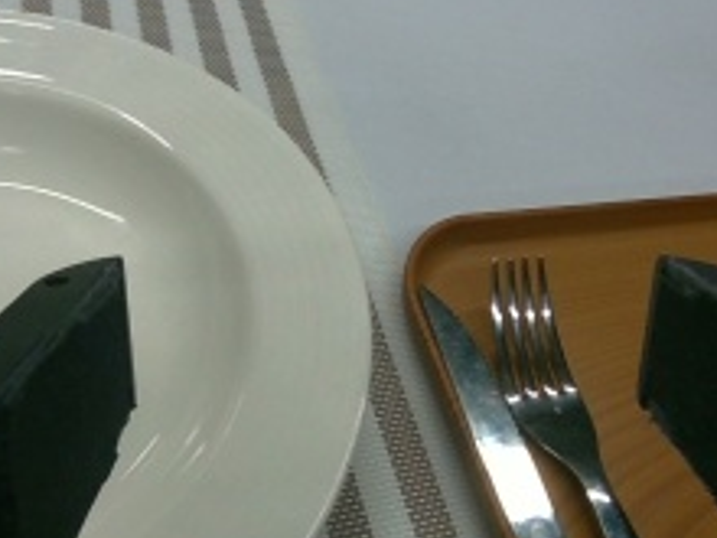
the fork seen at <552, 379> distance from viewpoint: 222 mm
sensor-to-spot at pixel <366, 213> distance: 260 mm
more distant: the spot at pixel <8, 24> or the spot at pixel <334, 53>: The spot at pixel <334, 53>
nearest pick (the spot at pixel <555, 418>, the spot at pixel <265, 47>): The spot at pixel <555, 418>
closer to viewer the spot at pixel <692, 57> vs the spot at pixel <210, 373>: The spot at pixel <210, 373>
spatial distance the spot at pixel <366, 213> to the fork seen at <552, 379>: 88 mm
